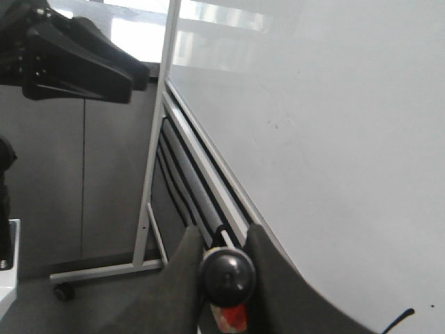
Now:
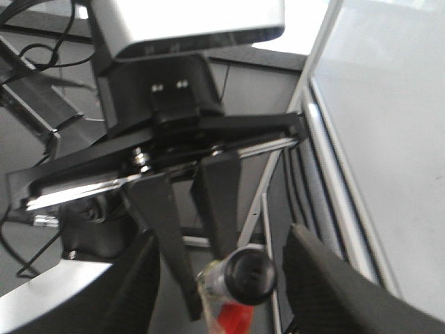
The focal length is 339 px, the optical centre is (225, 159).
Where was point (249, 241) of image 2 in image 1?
[144, 258]
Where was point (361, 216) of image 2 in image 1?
[227, 177]
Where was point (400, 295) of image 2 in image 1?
[265, 224]
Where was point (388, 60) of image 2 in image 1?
[220, 48]
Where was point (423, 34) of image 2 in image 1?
[238, 21]
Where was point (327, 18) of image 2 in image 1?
[169, 27]
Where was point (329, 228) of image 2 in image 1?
[207, 202]
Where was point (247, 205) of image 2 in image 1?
[135, 221]
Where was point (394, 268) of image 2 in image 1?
[257, 205]
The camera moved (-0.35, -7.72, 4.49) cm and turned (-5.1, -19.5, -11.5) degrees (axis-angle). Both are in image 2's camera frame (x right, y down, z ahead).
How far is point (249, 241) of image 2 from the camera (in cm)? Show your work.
Same point in image 1: (144, 258)
Lens distortion: small
Corrected for the turn = (144, 258) rotated by (5.1, 19.5, 11.5) degrees = (247, 218)
Disparity in y = 218 − 241 = -23 px
Pixels from centre = 218 − 159 = 59 px
Depth = (focal length × move down − pixels from centre × move ahead) ÷ disparity = (339 × (-7.72) − 59 × 4.49) ÷ (-23) = (-2617.08 − 264.91) ÷ (-23) = -2881.99 ÷ (-23) = 125.3 cm
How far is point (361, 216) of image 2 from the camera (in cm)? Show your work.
Same point in image 1: (227, 177)
Lens distortion: small
Corrected for the turn = (227, 177) rotated by (5.1, 19.5, 11.5) degrees = (346, 159)
Disparity in y = 159 − 216 = -57 px
Pixels from centre = 159 − 159 = 0 px
Depth = (focal length × move down − pixels from centre × move ahead) ÷ disparity = (339 × (-7.72) − 0 × 4.49) ÷ (-57) = (-2617.08 − 0) ÷ (-57) = -2617.08 ÷ (-57) = 45.9 cm
